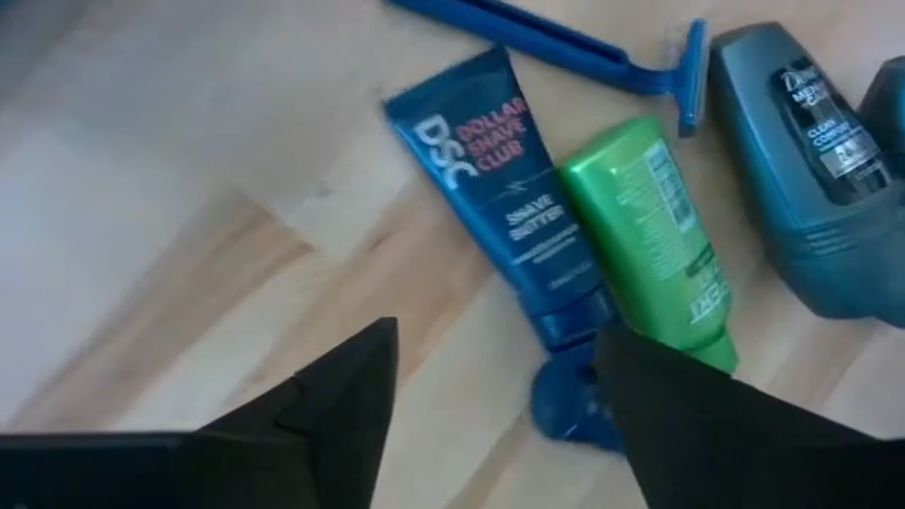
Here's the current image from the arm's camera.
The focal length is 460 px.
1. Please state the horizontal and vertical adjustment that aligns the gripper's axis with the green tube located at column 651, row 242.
5.4 centimetres to the right and 0.9 centimetres up, then it's aligned.
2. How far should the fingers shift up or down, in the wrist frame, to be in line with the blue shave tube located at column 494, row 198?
The blue shave tube located at column 494, row 198 is 2.4 centimetres up.
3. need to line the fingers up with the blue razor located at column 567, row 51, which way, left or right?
Right for the blue razor located at column 567, row 51.
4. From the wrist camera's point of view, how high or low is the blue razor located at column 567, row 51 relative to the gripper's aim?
Roughly 6.9 centimetres up.
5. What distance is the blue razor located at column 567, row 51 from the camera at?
About 15.6 centimetres.
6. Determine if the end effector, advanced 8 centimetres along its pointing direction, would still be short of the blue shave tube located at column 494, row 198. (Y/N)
N.
